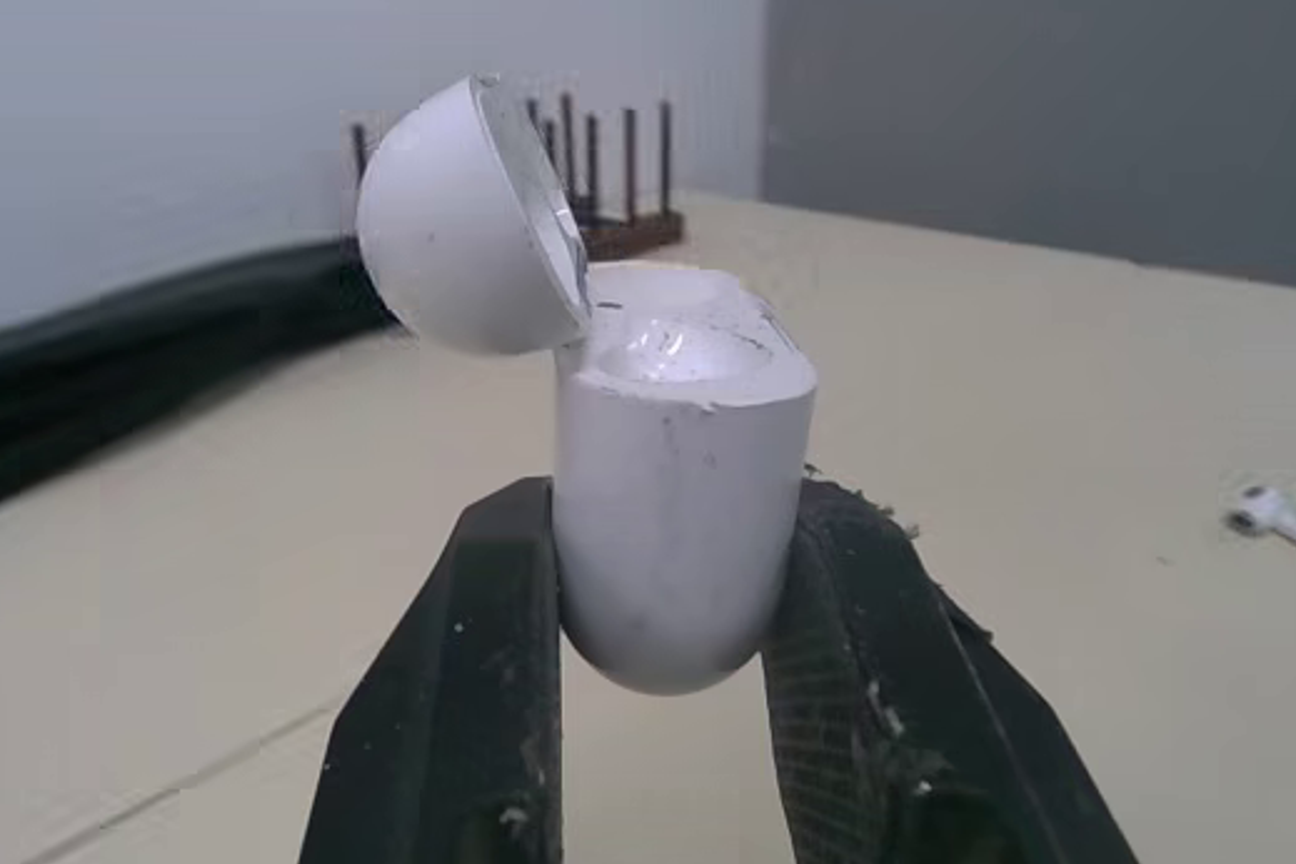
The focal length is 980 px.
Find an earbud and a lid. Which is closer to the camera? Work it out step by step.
Earbud: pixel (1259, 515), depth ≈ 30.5 cm
Lid: pixel (470, 243), depth ≈ 7.1 cm
Compare the depths: 7.1 < 30.5
Closer: lid
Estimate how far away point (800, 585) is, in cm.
7.8
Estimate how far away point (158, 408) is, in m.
0.430
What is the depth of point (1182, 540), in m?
0.299
